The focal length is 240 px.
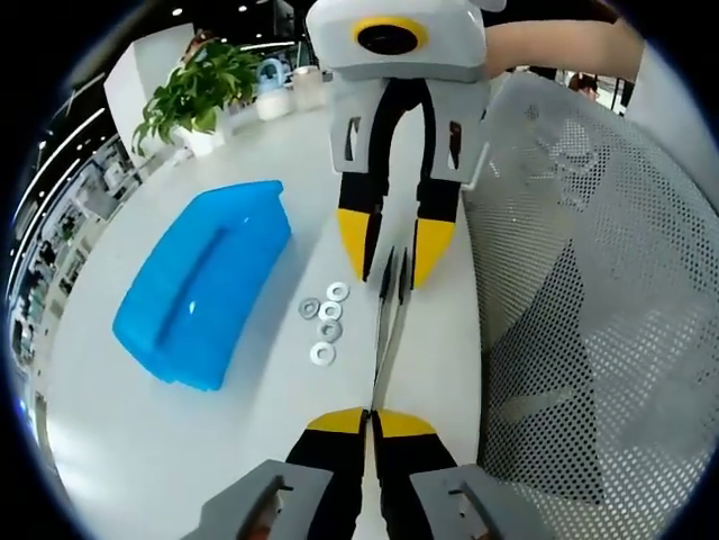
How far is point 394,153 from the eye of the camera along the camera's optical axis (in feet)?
0.932

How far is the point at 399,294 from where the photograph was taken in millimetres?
162

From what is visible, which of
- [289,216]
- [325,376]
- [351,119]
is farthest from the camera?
[289,216]

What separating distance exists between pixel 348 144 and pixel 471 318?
134 millimetres

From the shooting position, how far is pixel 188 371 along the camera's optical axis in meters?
0.103

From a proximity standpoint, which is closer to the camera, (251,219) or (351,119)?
(351,119)

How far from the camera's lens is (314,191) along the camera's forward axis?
0.246 metres

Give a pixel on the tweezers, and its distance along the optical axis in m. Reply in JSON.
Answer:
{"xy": [384, 326], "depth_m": 0.152}

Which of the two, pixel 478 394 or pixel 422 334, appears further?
pixel 422 334

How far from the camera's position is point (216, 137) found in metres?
0.439

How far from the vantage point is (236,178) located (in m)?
0.306

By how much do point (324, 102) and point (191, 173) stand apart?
1.339 feet

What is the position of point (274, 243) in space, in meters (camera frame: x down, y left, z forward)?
(-0.041, 0.082, 0.184)

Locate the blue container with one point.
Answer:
(203, 282)

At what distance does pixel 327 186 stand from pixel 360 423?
24.4 cm

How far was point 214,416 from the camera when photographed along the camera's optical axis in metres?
0.123

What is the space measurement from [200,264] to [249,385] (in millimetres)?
146

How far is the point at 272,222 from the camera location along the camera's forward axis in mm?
174

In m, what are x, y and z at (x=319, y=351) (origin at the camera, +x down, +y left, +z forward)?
(0.038, 0.034, 0.147)
